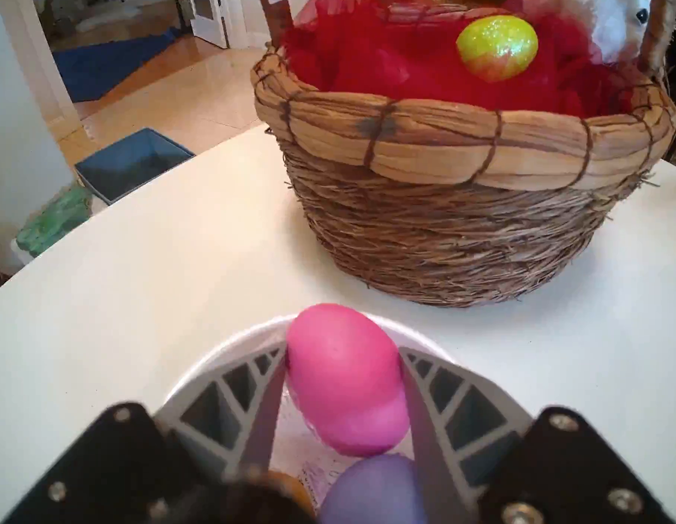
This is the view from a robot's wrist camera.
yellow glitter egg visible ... Y.
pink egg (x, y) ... (346, 378)
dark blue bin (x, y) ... (135, 164)
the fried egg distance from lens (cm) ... Not in frame.
